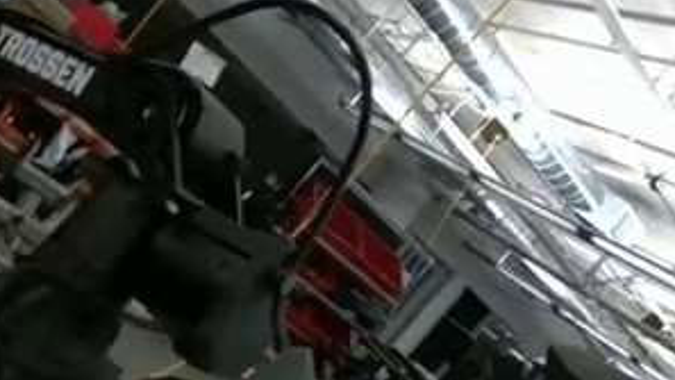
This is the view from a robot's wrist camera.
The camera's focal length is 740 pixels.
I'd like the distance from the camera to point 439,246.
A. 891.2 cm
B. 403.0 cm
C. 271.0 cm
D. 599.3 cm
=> D.
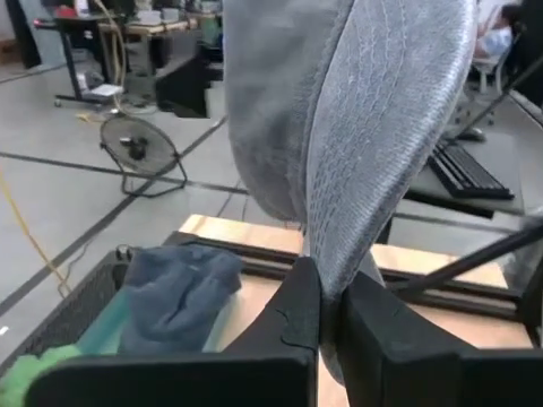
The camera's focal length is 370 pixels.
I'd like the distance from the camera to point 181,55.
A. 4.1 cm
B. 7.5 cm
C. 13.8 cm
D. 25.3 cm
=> D.
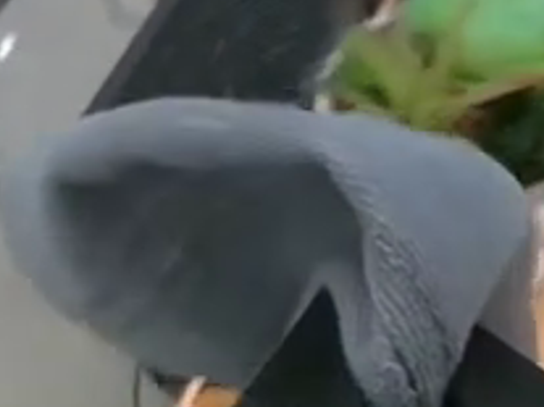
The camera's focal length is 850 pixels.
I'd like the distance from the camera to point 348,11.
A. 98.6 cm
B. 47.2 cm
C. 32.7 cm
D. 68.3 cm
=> A.
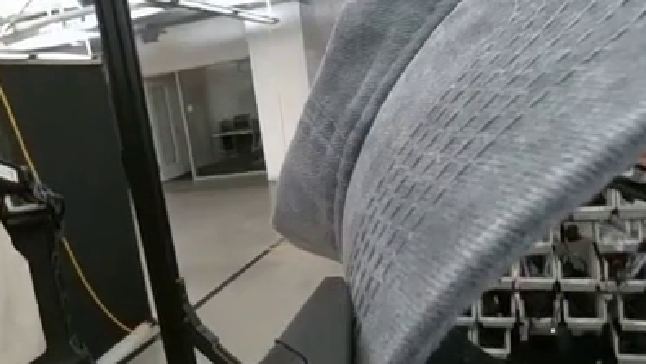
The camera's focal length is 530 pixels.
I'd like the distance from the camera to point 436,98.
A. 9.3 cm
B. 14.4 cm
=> A.
